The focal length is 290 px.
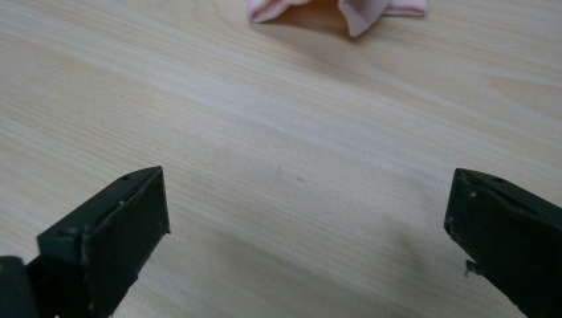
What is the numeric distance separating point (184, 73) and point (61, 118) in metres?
0.067

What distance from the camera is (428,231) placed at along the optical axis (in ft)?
0.368

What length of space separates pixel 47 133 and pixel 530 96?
0.775 feet

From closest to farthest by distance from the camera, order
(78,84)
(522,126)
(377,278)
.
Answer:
(377,278) < (522,126) < (78,84)

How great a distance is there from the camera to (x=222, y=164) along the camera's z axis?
13.0 cm

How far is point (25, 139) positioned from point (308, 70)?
0.147 metres

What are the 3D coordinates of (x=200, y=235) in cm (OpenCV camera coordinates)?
(-3.2, 3.1, 11.8)

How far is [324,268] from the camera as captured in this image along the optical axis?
4.31 inches

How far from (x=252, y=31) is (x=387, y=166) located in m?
0.106

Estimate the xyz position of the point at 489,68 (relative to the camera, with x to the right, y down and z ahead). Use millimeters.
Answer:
(105, -46, 142)

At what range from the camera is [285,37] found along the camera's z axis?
0.159 m

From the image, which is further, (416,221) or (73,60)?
(73,60)

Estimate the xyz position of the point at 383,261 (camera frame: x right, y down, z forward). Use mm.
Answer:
(39, 39, 109)

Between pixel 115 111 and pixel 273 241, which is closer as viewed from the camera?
pixel 273 241

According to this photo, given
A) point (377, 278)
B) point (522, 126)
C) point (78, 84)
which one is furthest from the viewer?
point (78, 84)

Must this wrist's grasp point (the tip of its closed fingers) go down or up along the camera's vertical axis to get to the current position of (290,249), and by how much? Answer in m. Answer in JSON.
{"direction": "down", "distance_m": 0.027}

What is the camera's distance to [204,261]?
0.113 metres

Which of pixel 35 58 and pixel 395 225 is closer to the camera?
pixel 395 225

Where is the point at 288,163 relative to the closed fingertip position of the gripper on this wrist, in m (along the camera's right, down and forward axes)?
(-0.005, -0.007, 0.016)

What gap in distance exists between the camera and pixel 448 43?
0.495 ft

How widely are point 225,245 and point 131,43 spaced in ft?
0.431

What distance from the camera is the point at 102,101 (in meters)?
0.150

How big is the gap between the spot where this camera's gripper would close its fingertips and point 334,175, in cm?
1.9

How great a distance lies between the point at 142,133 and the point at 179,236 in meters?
0.056

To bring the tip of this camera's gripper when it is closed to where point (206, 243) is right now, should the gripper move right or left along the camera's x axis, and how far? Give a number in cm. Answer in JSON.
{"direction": "left", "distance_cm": 3.9}

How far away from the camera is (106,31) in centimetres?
17.2

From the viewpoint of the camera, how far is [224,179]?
127 mm
